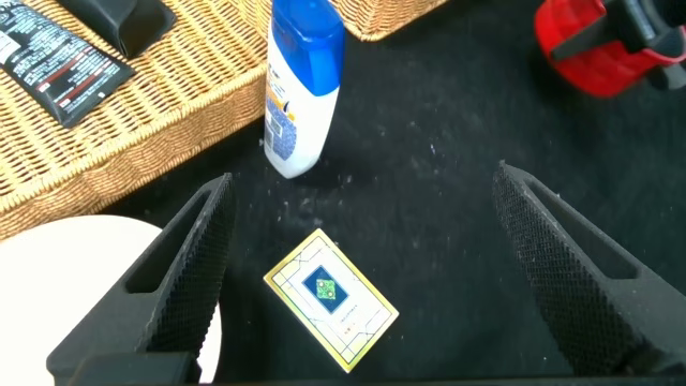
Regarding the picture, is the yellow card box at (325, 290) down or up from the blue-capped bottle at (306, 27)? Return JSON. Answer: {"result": "down"}
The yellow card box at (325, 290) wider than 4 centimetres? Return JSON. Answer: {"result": true}
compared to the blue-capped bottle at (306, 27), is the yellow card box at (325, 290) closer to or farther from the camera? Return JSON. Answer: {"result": "farther"}
